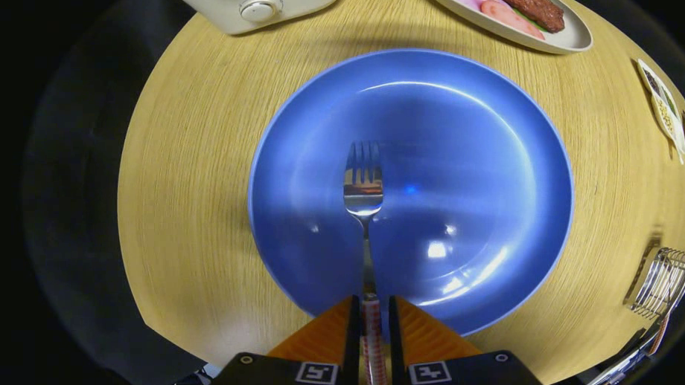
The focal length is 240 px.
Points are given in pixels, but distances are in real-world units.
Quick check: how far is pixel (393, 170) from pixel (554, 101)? ~16.6cm
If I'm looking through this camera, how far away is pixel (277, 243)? ~15.3cm
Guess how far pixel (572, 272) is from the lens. ~13.3cm
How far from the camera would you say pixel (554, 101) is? ~13.6cm
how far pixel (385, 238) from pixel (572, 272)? ~18.3cm
